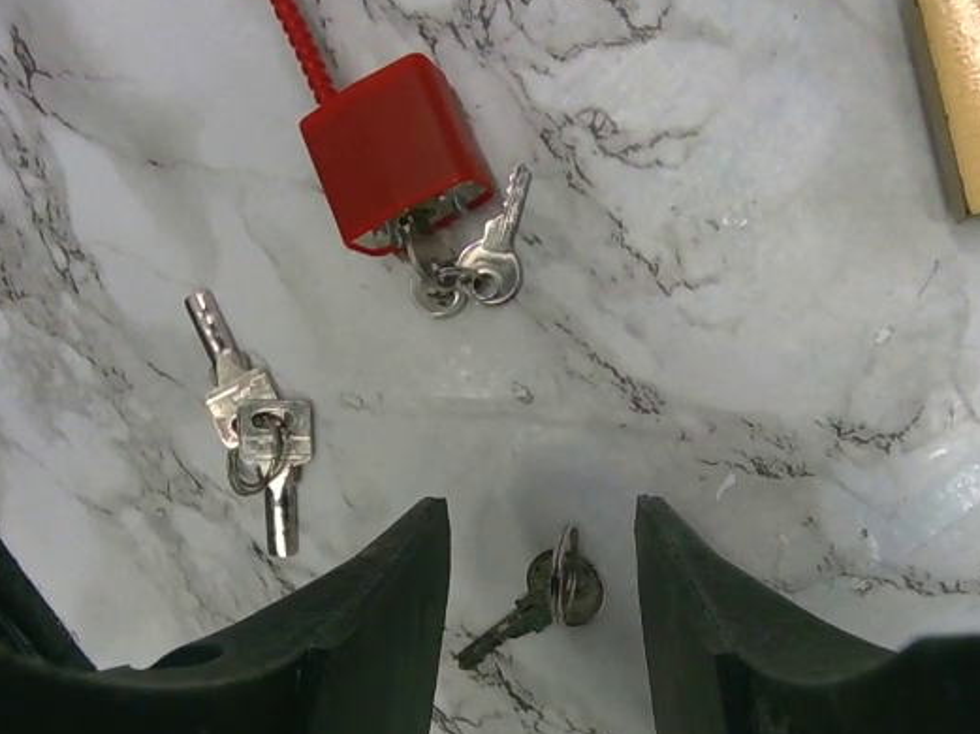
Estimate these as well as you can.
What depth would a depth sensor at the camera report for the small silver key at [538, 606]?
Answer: Depth: 178mm.
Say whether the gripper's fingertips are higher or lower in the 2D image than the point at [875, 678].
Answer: The gripper's fingertips are higher in the 2D image.
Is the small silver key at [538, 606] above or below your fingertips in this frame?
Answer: The small silver key at [538, 606] appears below the fingertips in the frame.
